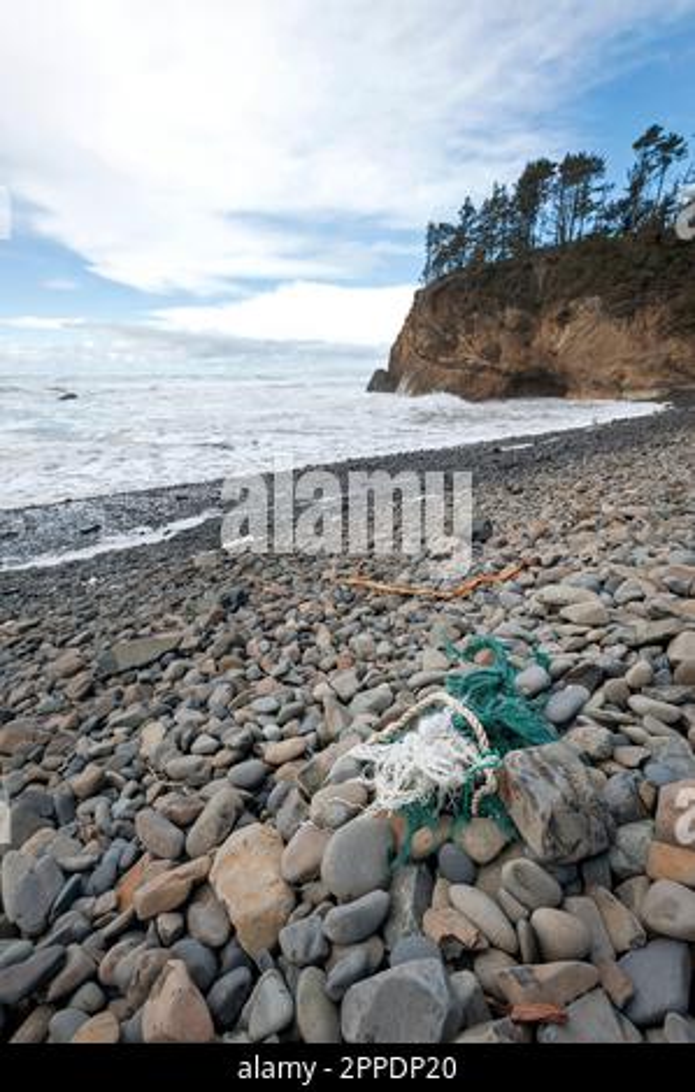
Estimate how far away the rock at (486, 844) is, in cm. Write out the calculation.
Edge pixels: (467, 822), (498, 856)
Physical size ~ 12.3 cm
Apparent size = sqrt((498 - 467)**2 + (856 - 822)**2) = 46 px
Focal length ~ 570 px
Depth = focal length * physical size / apparent size = 570 * 12.3 / 46 = 152.4 cm
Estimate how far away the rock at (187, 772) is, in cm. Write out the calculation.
Edge pixels: (163, 769), (211, 769)
Physical size ~ 19.0 cm
Apparent size = 211 - 163 = 48 px
Depth = focal length * physical size / apparent size = 570 * 19.0 / 48 = 225.6 cm
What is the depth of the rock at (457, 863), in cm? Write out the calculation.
Edge pixels: (451, 841), (451, 884)
Physical size ~ 11.2 cm
Apparent size = 884 - 841 = 43 px
Depth = focal length * physical size / apparent size = 570 * 11.2 / 43 = 148.5 cm
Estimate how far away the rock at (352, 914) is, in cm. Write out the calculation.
Edge pixels: (323, 932), (390, 906)
Physical size ~ 18.1 cm
Apparent size = sqrt((390 - 323)**2 + (932 - 906)**2) = 72 px
Depth = focal length * physical size / apparent size = 570 * 18.1 / 72 = 143.3 cm
